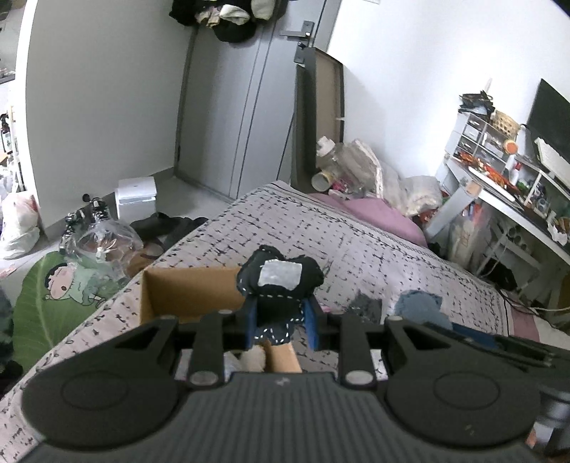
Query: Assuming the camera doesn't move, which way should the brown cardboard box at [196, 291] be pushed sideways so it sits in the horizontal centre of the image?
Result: right
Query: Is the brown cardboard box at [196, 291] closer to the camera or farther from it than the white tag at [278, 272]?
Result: farther
